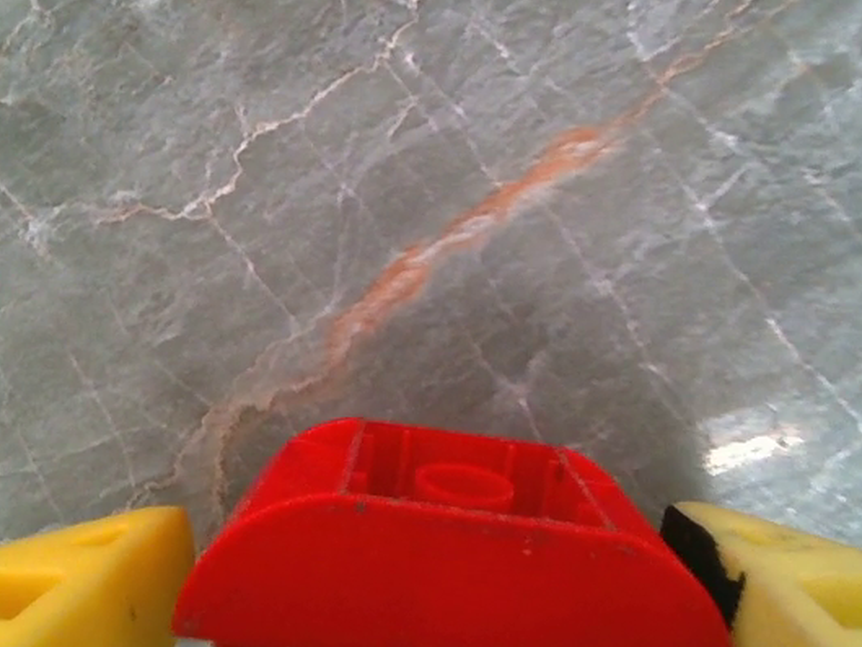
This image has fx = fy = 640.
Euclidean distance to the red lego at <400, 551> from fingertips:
32 mm.
